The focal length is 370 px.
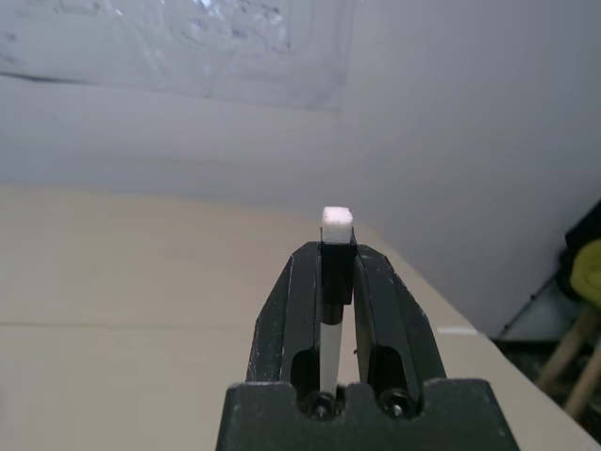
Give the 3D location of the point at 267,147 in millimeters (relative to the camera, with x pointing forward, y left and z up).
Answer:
(1132, 100, 237)

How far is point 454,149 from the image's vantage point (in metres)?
1.288

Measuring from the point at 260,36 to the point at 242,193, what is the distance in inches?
17.90

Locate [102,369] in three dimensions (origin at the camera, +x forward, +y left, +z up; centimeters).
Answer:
(36.6, 19.7, -14.3)

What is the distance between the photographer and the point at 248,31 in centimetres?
101.8

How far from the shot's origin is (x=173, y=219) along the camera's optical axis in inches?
33.47

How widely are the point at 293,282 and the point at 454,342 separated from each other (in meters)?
0.477

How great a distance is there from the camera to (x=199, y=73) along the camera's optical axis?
1.023 m

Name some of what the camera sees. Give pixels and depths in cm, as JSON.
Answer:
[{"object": "pen", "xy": [336, 228], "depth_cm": 12.7}]

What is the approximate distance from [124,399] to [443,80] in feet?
4.018

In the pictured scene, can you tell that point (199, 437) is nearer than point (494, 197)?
Yes

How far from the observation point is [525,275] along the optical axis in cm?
161.2

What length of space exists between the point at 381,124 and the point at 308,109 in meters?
0.248

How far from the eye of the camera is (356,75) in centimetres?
112.0

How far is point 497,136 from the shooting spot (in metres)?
1.305

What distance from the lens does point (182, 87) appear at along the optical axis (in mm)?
1026

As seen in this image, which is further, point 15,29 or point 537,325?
point 537,325

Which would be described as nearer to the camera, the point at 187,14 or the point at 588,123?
the point at 187,14
